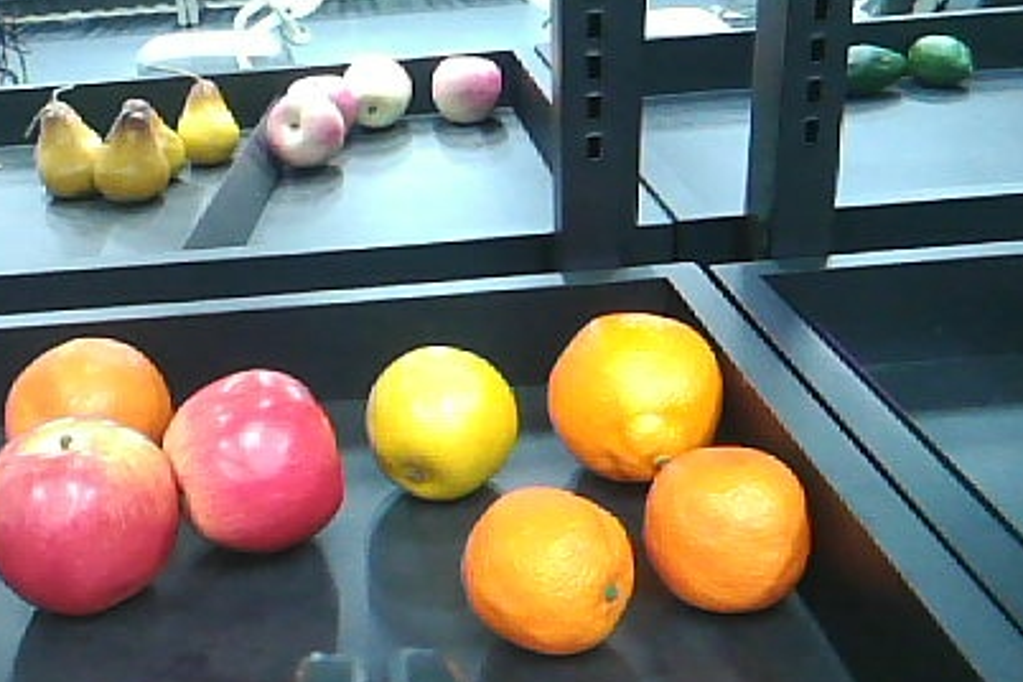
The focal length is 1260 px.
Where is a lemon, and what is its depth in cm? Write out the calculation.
Pixel: (441, 410)
Edge pixels: (442, 347), (442, 500)
Size in pixels = 500 − 347 = 153 px
Real size ≈ 8.3 cm
Depth = focal length × real size / size in pixels = 1260 × 8.3 / 153 = 68.4 cm
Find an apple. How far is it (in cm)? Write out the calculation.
Pixel: (80, 497)
Edge pixels: (78, 418), (78, 614)
Size in pixels = 614 − 418 = 196 px
Real size ≈ 9.7 cm
Depth = focal length × real size / size in pixels = 1260 × 9.7 / 196 = 62.4 cm
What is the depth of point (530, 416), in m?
0.782
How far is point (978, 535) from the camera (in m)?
0.532
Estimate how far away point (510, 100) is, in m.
1.433
